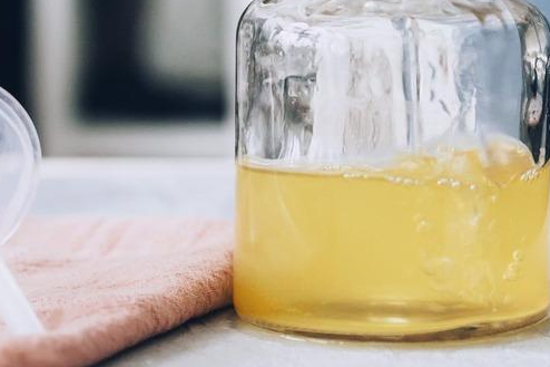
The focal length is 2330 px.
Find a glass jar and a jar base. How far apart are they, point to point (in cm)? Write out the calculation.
Glass jar: pixel (394, 148), depth ~ 65.6 cm
Jar base: pixel (392, 324), depth ~ 64.3 cm
Difference across the image ~ 4.7 cm
Depth difference = 65.6 - 64.3 = 1.3 cm
Distance = sqrt(difference across the image**2 + depth difference**2) = sqrt(4.7**2 + 1.3**2) = 4.9 cm
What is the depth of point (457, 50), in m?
0.664
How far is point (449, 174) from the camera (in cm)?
64.9
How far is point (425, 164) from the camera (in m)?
0.650
